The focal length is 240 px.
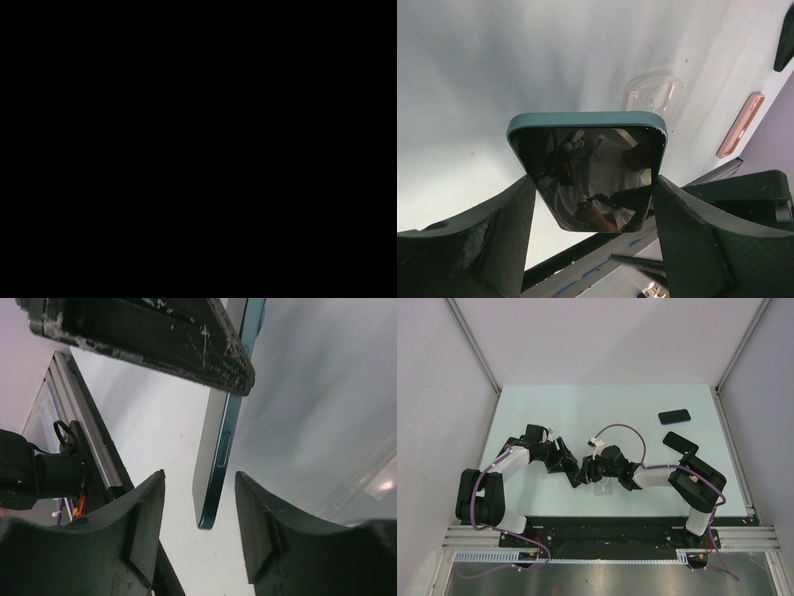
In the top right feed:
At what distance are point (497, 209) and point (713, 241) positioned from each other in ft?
0.24

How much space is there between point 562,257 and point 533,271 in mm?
44

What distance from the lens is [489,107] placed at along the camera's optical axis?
0.14m

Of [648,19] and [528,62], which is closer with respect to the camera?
[528,62]

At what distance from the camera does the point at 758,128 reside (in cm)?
73.0

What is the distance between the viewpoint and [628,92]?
0.731ft

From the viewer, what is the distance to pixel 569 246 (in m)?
0.31

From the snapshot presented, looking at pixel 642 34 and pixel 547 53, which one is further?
pixel 642 34

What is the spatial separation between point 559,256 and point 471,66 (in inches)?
10.28

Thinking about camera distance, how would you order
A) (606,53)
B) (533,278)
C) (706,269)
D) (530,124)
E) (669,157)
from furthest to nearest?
(669,157)
(533,278)
(606,53)
(530,124)
(706,269)

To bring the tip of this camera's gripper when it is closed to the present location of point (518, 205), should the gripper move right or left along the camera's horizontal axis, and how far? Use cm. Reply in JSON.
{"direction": "left", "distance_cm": 3.5}

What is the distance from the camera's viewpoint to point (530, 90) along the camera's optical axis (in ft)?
0.52

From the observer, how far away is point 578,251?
34.6 cm

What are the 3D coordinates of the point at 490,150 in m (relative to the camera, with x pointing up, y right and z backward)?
(0.001, -0.071, -0.161)

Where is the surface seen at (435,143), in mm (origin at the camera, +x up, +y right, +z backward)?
(4, -91, -136)

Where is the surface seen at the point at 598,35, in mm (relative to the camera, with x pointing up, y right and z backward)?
(81, 1, -169)

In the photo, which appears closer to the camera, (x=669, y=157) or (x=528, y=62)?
(x=528, y=62)

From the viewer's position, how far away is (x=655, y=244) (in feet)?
1.99

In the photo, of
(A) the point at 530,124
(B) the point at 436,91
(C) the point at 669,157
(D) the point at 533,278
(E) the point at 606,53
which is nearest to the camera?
(A) the point at 530,124

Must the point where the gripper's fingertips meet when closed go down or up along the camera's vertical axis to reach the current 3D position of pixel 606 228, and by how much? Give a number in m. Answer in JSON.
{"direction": "down", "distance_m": 0.044}

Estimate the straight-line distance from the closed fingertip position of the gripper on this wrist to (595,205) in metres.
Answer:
0.03

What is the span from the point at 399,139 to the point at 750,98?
0.55m

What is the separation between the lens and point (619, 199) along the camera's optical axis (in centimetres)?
15.6

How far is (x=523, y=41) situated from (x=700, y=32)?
19.4cm

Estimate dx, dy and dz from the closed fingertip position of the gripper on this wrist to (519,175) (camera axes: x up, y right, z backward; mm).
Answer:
(-2, -60, -41)

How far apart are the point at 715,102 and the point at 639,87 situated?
20.6cm

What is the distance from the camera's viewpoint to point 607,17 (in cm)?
16.5
